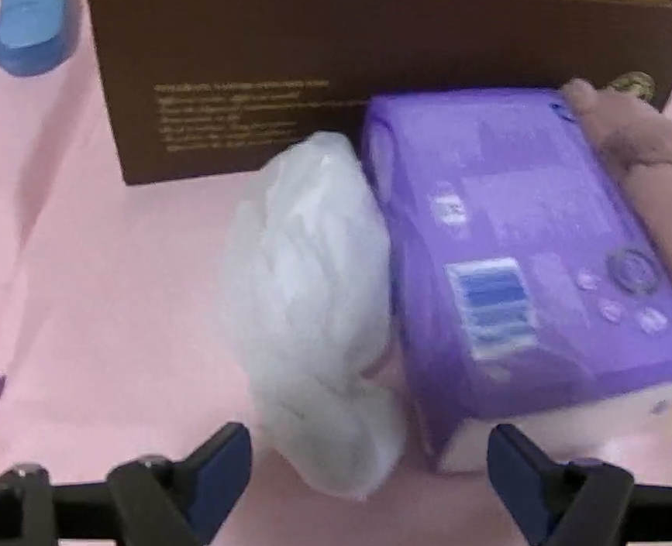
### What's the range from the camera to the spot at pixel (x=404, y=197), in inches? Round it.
8 in

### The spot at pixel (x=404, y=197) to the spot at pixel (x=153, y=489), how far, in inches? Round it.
6 in

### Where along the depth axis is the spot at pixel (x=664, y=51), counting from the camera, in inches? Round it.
10 in

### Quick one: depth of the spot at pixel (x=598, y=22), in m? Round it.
0.23 m

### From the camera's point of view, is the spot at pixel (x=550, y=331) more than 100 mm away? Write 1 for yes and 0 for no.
1

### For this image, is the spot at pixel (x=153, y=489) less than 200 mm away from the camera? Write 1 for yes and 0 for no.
1

